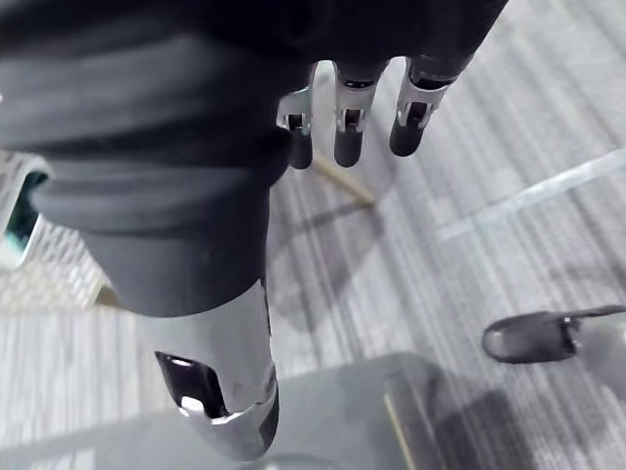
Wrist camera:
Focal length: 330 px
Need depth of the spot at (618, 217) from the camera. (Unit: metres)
0.485 m.
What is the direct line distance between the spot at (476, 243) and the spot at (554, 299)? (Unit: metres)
0.136 m or so.
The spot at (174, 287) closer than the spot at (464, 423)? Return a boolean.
True
